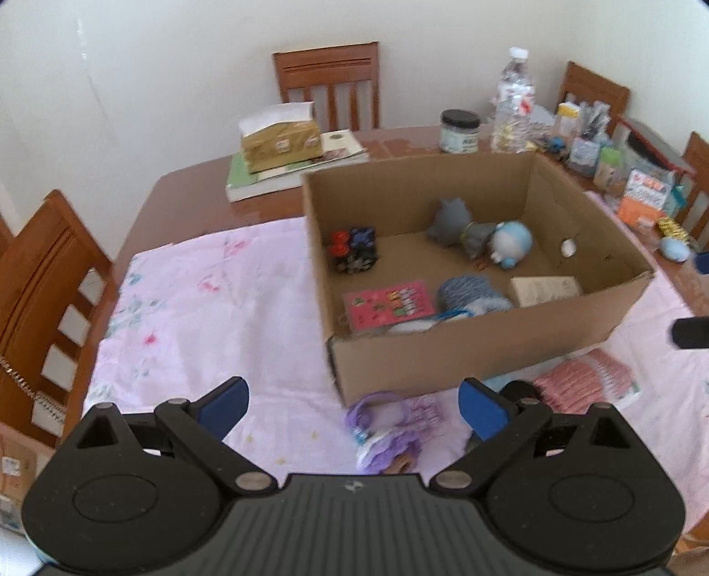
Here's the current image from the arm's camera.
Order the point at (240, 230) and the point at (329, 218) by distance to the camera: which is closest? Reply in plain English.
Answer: It looks like the point at (329, 218) is nearer.
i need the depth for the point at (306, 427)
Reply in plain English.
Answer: Roughly 25.9 centimeters.
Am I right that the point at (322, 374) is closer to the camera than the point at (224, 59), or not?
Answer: Yes.
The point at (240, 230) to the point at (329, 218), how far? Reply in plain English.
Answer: About 14.1 centimeters apart.
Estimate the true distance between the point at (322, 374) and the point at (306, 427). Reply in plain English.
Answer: I'd say 5.1 centimeters.
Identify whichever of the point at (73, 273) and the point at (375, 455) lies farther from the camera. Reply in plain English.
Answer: My answer is the point at (73, 273).
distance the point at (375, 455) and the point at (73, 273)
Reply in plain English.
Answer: About 54.8 centimeters, straight-line.
